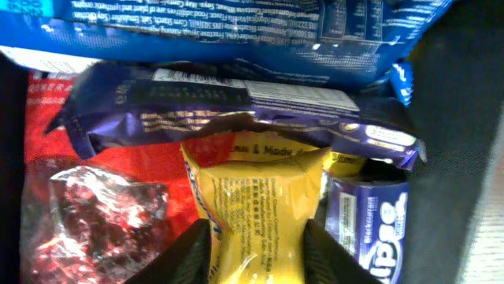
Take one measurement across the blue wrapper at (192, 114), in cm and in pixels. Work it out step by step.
Physical size ≈ 12.6 cm
Edge pixels: (61, 110), (411, 122)
Size in pixels = √((411 - 61)² + (122 - 110)²) = 350 px
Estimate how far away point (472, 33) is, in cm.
10.2
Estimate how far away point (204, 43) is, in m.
0.088
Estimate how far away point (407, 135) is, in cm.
9.9
